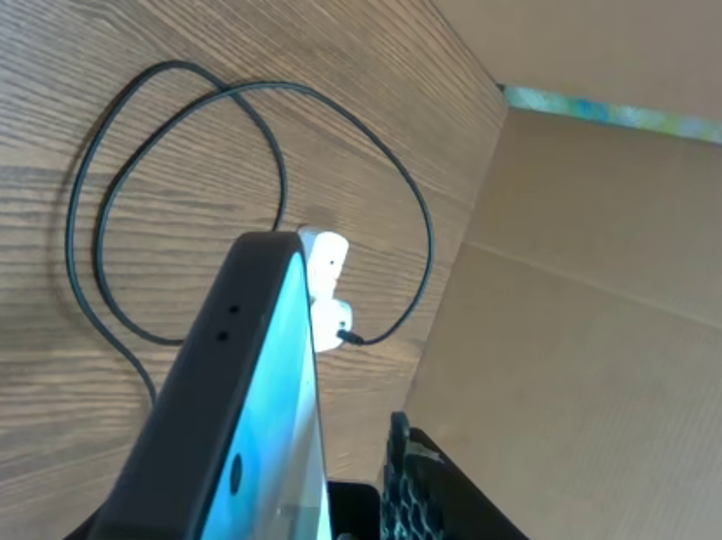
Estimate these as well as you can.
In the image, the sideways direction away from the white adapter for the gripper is left.
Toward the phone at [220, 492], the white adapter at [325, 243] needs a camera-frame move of 2 centimetres to the left, 3 centimetres down and 46 centimetres back.
